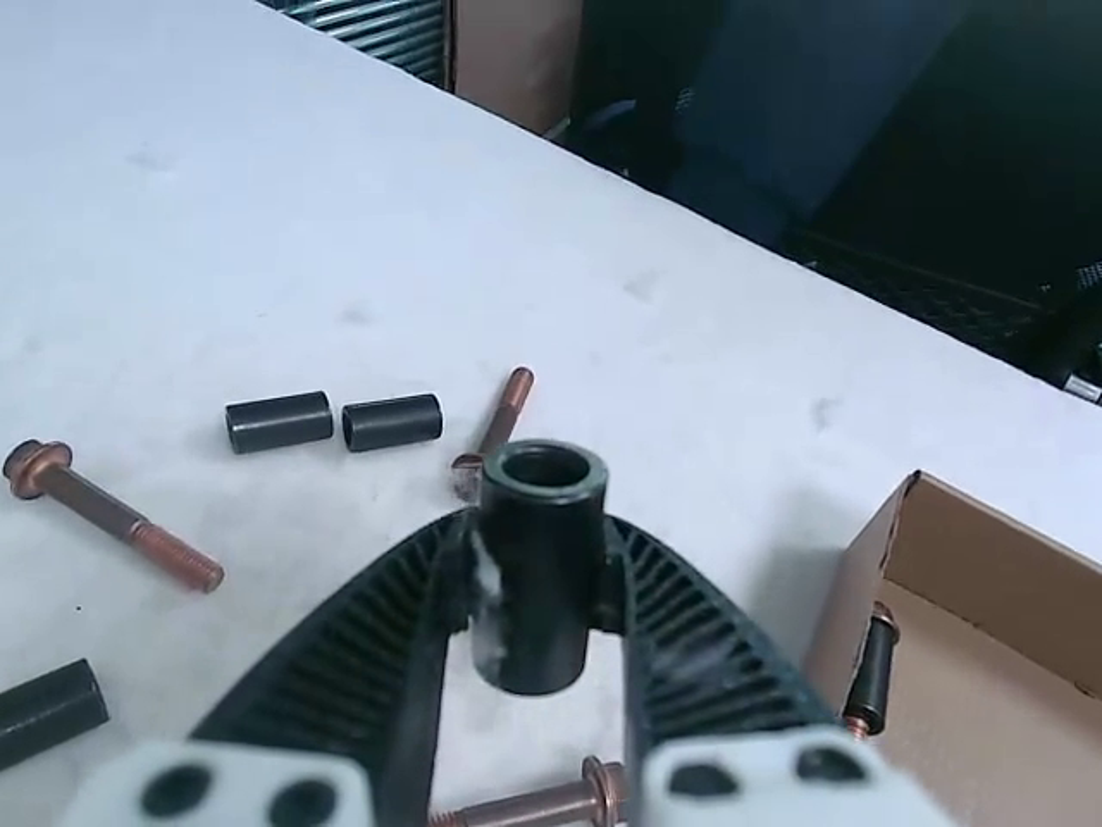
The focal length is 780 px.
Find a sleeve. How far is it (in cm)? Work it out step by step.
Location: (538, 581)
Edges: (475, 566), (604, 569)
Size in the image = √((604 - 475)² + (569 - 566)²) = 129 px
Actual size ≈ 2.0 cm
Depth = focal length × actual size / size in the image = 780 × 2.0 / 129 = 12.1 cm
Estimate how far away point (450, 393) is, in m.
0.314
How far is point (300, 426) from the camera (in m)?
0.269
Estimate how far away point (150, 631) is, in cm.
22.0
